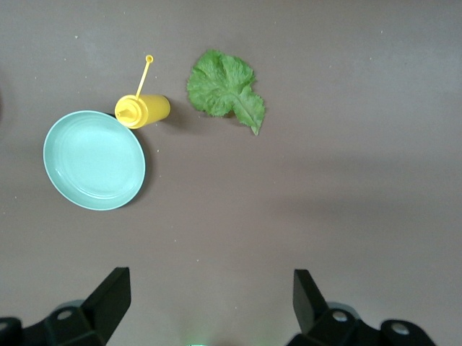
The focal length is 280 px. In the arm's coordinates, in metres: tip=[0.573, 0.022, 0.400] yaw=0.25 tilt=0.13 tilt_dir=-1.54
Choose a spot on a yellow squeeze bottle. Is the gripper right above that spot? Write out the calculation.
Yellow squeeze bottle: pixel (142, 109)
Spot straight below the gripper: (231, 155)
Gap right in the image ≈ -0.121 m
Gap up in the image ≈ 0.092 m
Image right, in the arm's axes = (cos(yaw), sin(yaw)) = (cos(0.25), sin(0.25)) = (0.969, 0.247)
Image up, in the arm's axes = (-sin(yaw), cos(yaw)) = (-0.247, 0.969)
Move = gap right × image right + gap up × image up = -0.121 × (0.969, 0.247) + 0.092 × (-0.247, 0.969) = (-0.140, 0.059) m
Goal = tip + move = (0.573, 0.022) + (-0.140, 0.059) = (0.433, 0.081) m
Length of the move = √((-0.140)² + 0.059²) = 0.152 m
Lined up (within 0.02 m)? 0.152 ≥ 0.02, so no
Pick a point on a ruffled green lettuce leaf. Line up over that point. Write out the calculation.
Ruffled green lettuce leaf: pixel (224, 86)
Spot straight below the gripper: (231, 155)
Gap right in the image ≈ -0.011 m
Gap up in the image ≈ 0.129 m
Image right, in the arm's axes = (cos(yaw), sin(yaw)) = (cos(0.25), sin(0.25)) = (0.969, 0.247)
Image up, in the arm's axes = (-sin(yaw), cos(yaw)) = (-0.247, 0.969)
Move = gap right × image right + gap up × image up = -0.011 × (0.969, 0.247) + 0.129 × (-0.247, 0.969) = (-0.043, 0.122) m
Goal = tip + move = (0.573, 0.022) + (-0.043, 0.122) = (0.530, 0.144) m
Length of the move = √((-0.043)² + 0.122²) = 0.129 m
Already lined up (within 0.02 m)? 0.129 ≥ 0.02, so no
